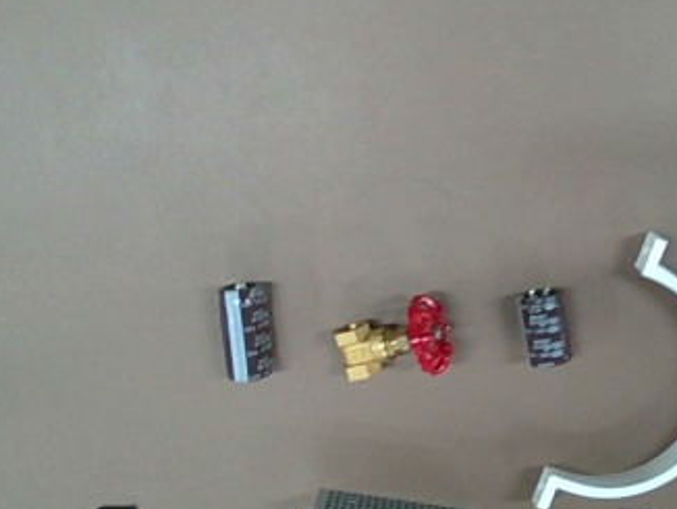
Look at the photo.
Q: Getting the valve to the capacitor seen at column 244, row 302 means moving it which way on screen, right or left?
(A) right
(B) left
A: (B)
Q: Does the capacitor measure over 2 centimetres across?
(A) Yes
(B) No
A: (A)
